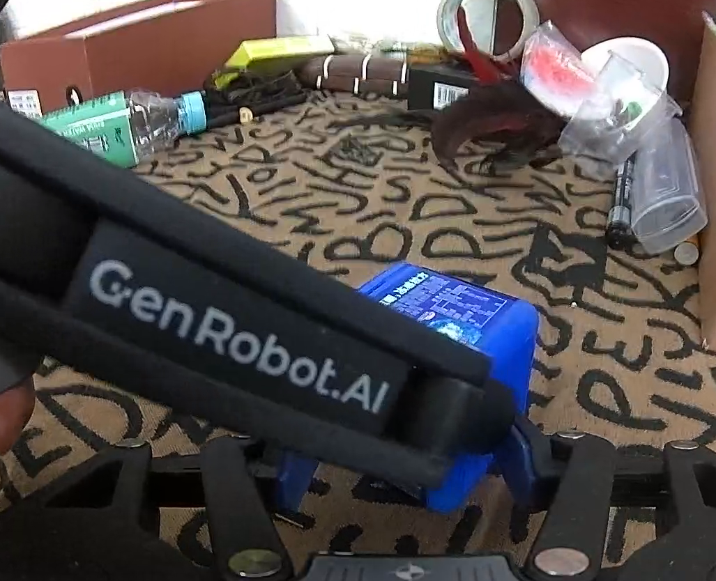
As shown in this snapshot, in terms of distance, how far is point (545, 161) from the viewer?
0.359 meters

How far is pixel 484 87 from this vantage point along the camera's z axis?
0.366 meters

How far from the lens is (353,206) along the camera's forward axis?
31.8 centimetres

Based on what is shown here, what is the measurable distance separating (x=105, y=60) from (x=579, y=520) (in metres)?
0.469

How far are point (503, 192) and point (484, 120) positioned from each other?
0.076 meters

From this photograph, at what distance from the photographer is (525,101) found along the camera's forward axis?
372 mm

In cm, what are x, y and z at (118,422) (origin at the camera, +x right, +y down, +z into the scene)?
(-9.6, 5.2, 18.7)

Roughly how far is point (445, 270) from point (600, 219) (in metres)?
0.117

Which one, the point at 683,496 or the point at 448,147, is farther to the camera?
the point at 448,147

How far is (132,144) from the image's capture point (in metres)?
0.364

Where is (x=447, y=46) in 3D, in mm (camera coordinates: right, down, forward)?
(81, -230, 448)

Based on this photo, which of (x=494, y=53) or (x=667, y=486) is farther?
(x=494, y=53)

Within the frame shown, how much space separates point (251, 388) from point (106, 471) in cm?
4.7

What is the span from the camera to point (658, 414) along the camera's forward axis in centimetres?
18.0

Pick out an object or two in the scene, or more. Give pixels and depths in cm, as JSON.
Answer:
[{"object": "green-labelled bottle", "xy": [124, 128], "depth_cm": 35.2}, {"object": "brown box", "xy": [138, 37], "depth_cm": 40.6}]

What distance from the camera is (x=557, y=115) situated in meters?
0.370

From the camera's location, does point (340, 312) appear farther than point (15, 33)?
No

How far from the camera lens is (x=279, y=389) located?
0.056m
